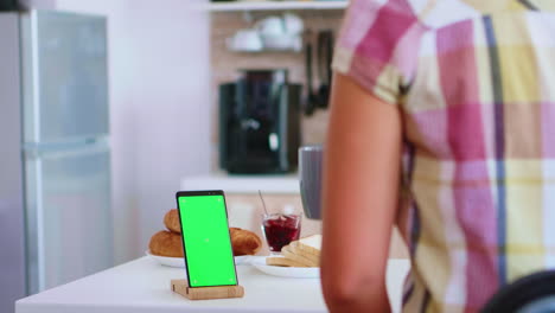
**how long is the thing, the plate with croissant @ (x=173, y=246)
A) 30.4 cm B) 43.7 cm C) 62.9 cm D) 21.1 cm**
D) 21.1 cm

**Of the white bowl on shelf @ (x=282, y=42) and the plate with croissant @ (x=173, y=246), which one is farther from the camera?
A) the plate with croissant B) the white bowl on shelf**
B) the white bowl on shelf

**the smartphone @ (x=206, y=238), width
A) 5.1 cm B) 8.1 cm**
B) 8.1 cm

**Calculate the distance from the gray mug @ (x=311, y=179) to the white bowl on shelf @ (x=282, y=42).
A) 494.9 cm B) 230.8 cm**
B) 230.8 cm

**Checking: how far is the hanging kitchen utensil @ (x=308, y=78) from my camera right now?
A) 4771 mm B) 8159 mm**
A) 4771 mm

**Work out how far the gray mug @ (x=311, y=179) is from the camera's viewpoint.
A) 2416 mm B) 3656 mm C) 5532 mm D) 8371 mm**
A) 2416 mm

